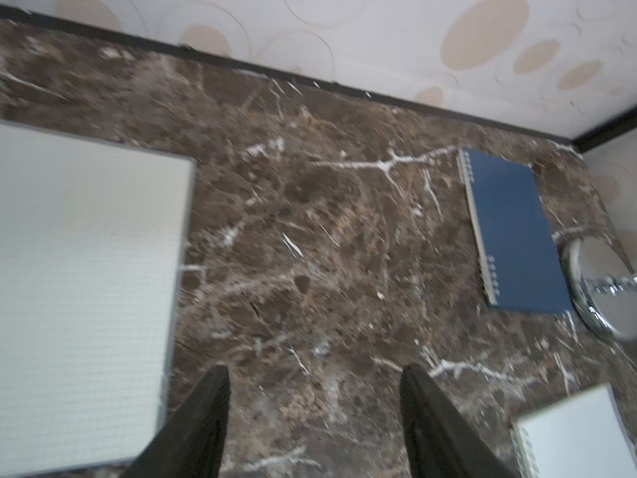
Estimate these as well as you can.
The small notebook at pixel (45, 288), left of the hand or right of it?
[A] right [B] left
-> [B]
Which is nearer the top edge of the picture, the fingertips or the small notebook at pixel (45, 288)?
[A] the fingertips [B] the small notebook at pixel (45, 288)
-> [B]
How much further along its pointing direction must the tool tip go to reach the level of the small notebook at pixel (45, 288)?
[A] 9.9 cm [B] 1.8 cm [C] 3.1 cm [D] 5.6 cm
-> [A]
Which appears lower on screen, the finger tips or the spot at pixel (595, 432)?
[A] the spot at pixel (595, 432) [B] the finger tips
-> [A]
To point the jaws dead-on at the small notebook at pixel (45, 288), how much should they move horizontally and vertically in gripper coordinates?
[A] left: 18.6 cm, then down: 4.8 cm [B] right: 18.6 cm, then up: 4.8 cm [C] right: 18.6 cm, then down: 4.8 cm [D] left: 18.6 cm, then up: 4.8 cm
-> [A]
